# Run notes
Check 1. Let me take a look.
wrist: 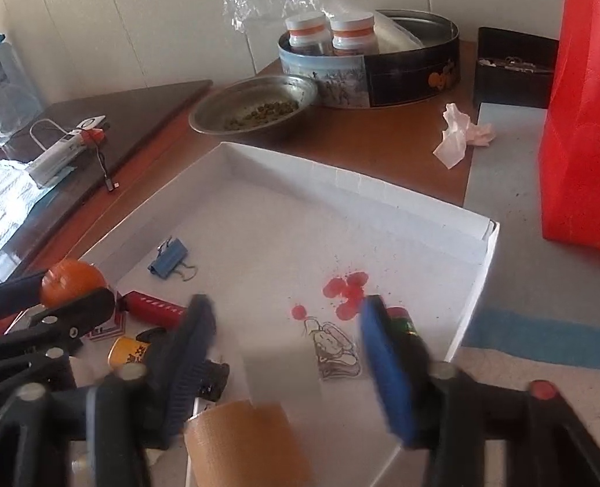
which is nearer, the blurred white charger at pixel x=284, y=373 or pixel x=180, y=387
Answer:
Pixel x=180, y=387
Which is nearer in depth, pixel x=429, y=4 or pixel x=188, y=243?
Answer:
Pixel x=188, y=243
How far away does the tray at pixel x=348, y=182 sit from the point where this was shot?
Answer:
0.259 meters
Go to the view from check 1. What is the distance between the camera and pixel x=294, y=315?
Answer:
0.229 meters
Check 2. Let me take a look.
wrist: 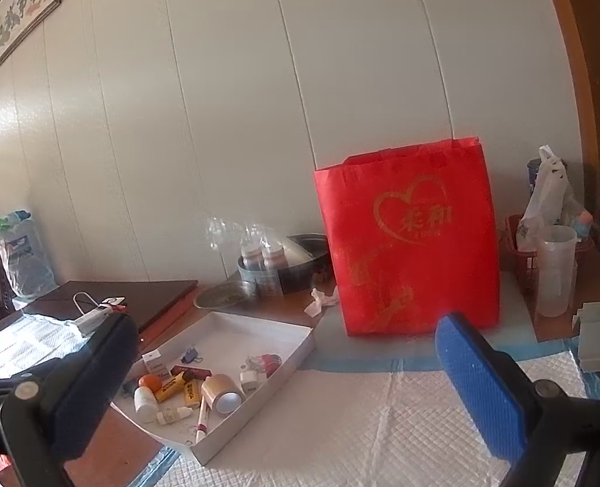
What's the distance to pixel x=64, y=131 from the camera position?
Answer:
1.283 meters
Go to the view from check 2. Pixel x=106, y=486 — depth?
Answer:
0.340 meters
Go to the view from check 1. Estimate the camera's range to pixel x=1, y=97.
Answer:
0.987 meters
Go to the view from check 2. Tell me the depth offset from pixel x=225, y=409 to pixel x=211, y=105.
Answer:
0.560 meters
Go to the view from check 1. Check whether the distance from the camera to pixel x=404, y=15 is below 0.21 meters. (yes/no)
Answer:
No
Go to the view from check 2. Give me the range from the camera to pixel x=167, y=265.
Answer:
1.310 meters
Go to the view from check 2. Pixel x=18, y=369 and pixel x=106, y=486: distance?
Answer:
0.684 meters
